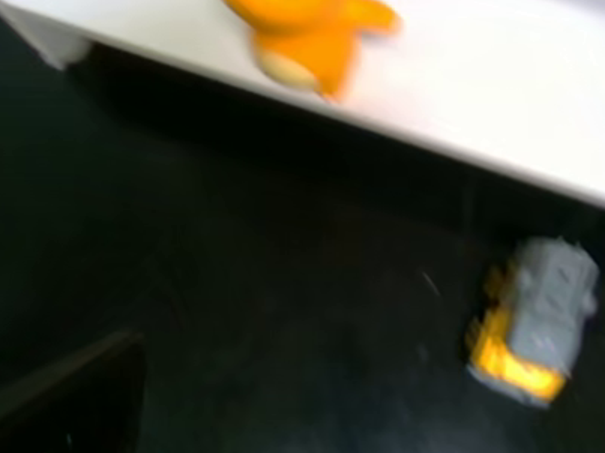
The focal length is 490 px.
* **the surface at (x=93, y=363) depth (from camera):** 0.09 m
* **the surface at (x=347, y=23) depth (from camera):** 0.26 m
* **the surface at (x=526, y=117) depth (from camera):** 0.30 m
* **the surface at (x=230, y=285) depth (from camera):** 0.38 m
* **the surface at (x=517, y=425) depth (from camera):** 0.33 m
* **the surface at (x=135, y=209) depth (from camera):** 0.41 m
